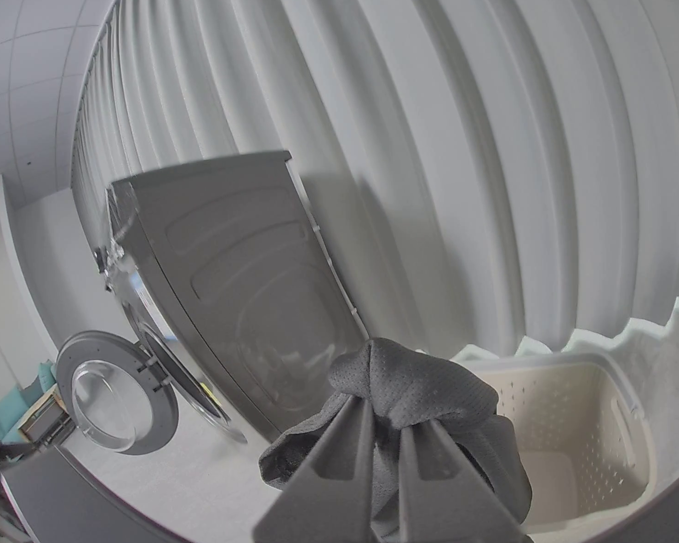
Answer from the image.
* **point (483, 337) compared to point (560, 218), nearer:** Point (560, 218)
* **spatial distance point (483, 337) to point (560, 218):** 49.4 centimeters
* **straight-line distance point (224, 212) to point (413, 426):** 45.0 centimeters
* **point (353, 327) distance from lens:** 68.5 centimeters
* **point (353, 327) to point (349, 107) straight line:** 60.9 centimeters
* **point (413, 426) depth (from camera):** 6.6 centimeters
